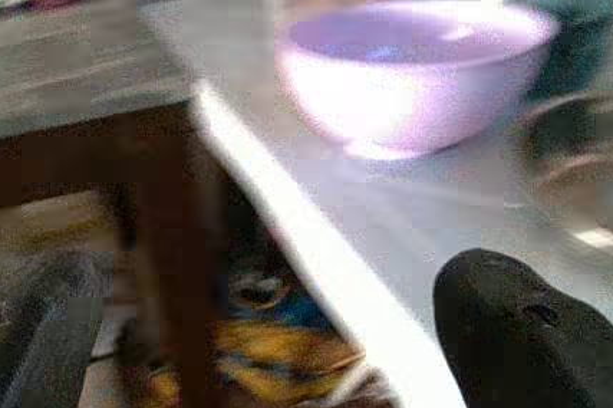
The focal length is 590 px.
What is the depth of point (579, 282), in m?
0.227
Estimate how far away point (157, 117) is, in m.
0.502
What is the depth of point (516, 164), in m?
0.269
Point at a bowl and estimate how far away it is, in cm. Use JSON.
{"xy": [398, 78], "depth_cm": 27.2}
